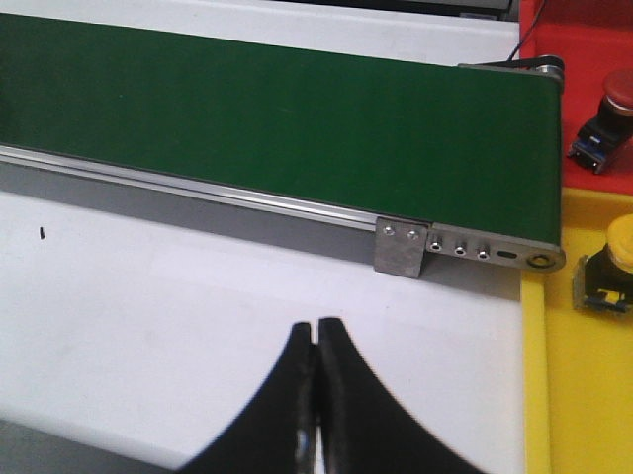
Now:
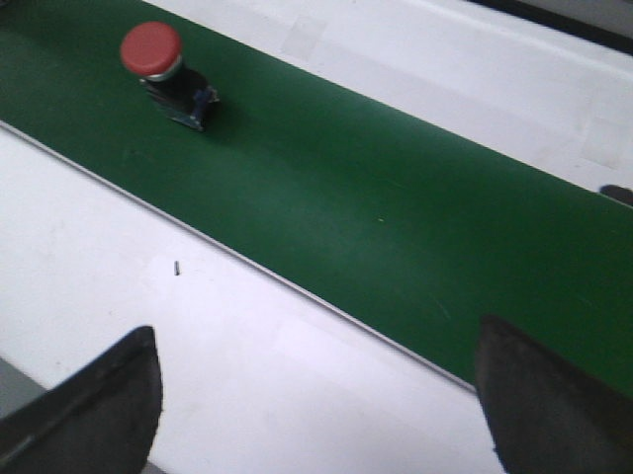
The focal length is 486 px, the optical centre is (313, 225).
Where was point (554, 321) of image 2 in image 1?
[382, 144]
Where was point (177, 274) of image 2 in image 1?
[43, 237]
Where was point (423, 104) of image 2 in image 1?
hidden
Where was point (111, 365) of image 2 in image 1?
on the gripper
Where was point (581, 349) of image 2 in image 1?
[408, 157]
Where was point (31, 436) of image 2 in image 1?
on the gripper
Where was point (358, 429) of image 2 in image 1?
[244, 320]
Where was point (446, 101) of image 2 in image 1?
hidden
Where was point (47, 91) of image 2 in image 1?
out of view
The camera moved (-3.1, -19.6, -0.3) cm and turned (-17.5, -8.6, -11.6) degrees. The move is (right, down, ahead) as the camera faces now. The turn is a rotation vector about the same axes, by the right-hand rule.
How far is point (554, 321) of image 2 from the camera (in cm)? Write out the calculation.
Same point in image 1: (382, 144)
Lens distortion: small
Without the rotation = (382, 144) rotated by (17.5, 8.6, 11.6) degrees = (504, -1)
Disparity in y = -1 - 321 = -322 px
Pixels from centre = -1 - 225 = -226 px
Depth = (focal length * move down - pixels from centre * move ahead) / disparity = (486 * (-19.6) - (-226) * (-0.3)) / (-322) = (-9525.6 - 67.8) / (-322) = -9593.4 / (-322) = 29.8 cm
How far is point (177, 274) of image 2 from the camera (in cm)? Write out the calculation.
Same point in image 1: (43, 237)
Lens distortion: small
Without the rotation = (43, 237) rotated by (17.5, 8.6, 11.6) degrees = (138, 42)
Disparity in y = 42 - 274 = -232 px
Pixels from centre = 42 - 225 = -183 px
Depth = (focal length * move down - pixels from centre * move ahead) / disparity = (486 * (-19.6) - (-183) * (-0.3)) / (-232) = (-9525.6 - 54.9) / (-232) = -9580.5 / (-232) = 41.3 cm
